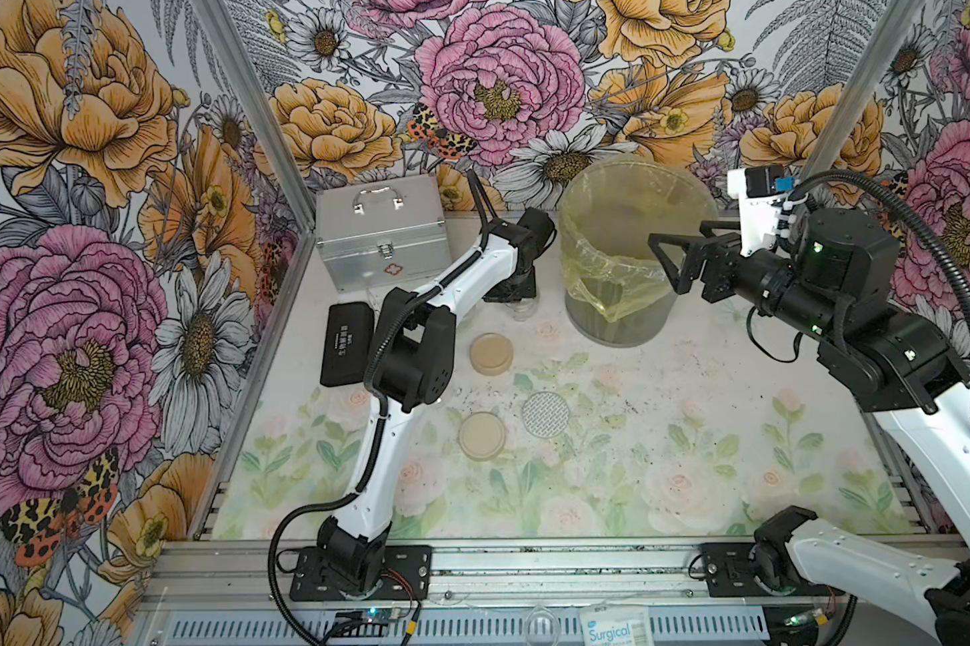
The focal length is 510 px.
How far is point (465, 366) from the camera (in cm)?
97.6
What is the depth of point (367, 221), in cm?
101.8
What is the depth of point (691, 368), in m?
0.98
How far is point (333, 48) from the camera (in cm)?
95.5
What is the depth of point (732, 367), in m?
0.97
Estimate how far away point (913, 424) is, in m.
0.41
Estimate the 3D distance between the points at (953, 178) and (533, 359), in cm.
76.5
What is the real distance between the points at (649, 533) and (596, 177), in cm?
60.0
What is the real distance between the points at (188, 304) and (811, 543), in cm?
97.3
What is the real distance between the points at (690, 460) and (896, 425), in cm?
48.9
